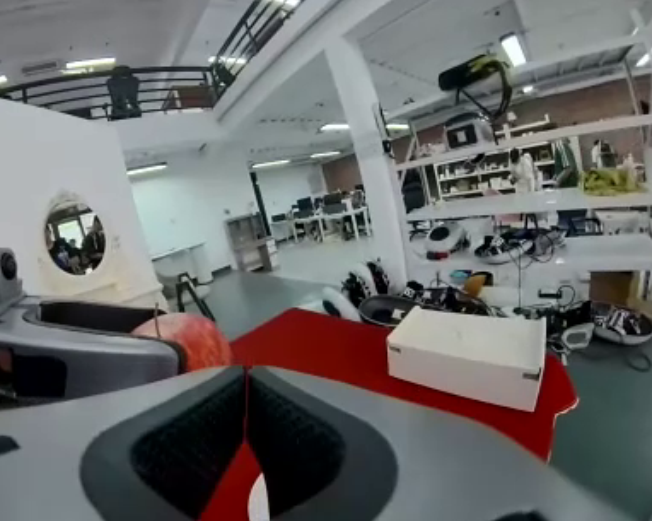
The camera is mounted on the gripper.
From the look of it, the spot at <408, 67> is 3.32 meters from the camera.
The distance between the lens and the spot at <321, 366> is 0.54 meters.
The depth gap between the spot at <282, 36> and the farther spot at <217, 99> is 1.52 meters.
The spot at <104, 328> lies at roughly 0.14 meters from the camera.
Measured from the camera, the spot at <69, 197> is 1.21 meters away.
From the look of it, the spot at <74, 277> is 1.25 meters from the camera.
